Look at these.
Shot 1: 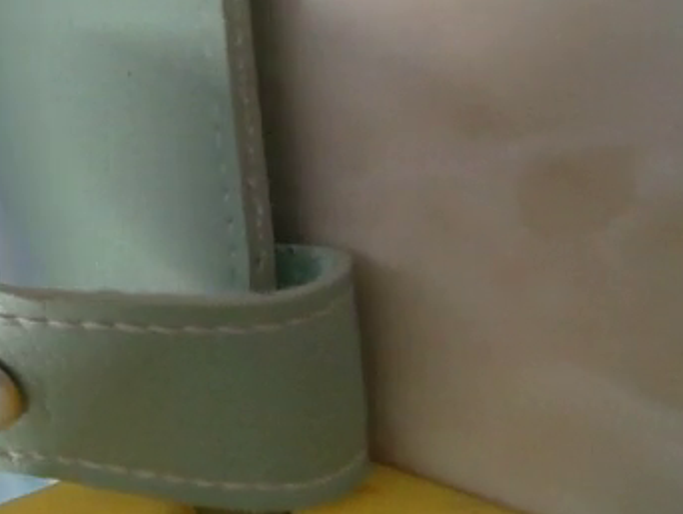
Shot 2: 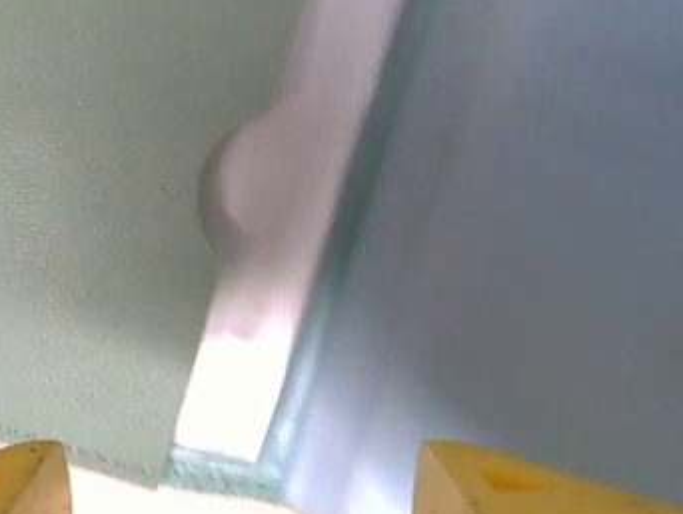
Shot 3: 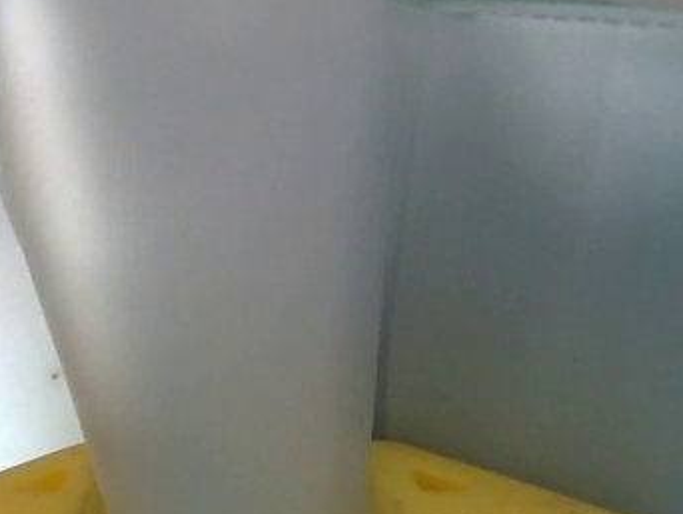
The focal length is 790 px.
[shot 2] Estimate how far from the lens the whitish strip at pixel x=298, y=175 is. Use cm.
I'd estimate 12.4cm.
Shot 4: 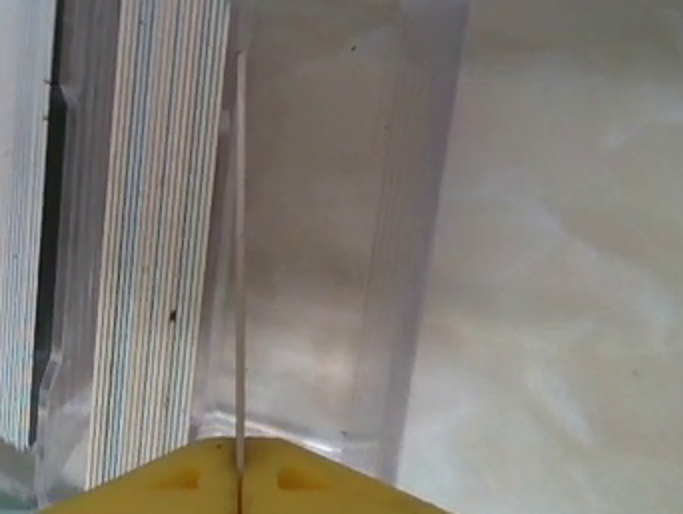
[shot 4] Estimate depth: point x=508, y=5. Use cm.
That's 15.3cm.
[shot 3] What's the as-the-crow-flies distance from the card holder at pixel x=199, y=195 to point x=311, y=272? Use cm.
They're about 1.4cm apart.
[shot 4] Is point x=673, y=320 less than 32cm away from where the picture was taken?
Yes.
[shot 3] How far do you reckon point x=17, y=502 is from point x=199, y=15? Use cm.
Straight line: 4.9cm.
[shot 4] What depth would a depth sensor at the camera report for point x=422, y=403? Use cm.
Maybe 17.5cm.
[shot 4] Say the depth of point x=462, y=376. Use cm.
The depth is 17.1cm.
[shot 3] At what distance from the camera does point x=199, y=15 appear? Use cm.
Maybe 7.1cm.
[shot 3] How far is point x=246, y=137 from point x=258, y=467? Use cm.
They're about 3.3cm apart.
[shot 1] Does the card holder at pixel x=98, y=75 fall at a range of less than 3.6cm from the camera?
No.
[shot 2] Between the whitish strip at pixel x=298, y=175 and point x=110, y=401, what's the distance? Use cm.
Estimated: 5.2cm.
